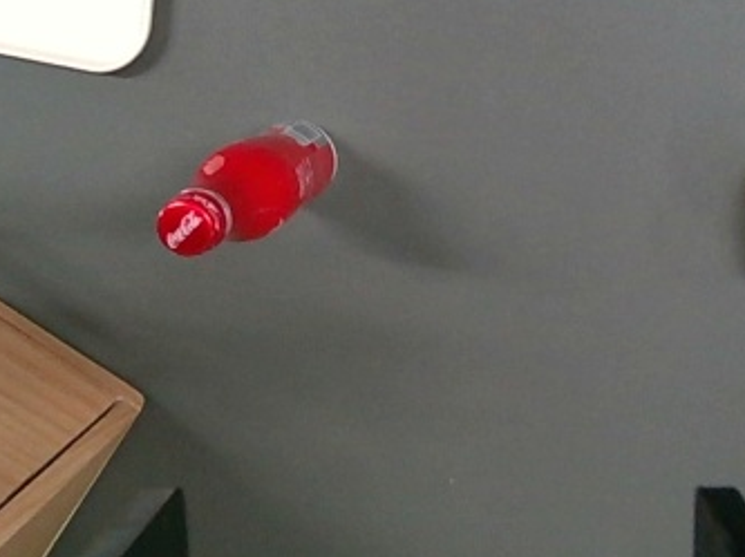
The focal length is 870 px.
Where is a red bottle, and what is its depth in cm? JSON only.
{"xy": [262, 175], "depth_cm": 43.6}
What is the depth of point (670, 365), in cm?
57.6
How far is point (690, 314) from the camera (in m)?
0.567
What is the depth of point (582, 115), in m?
0.540
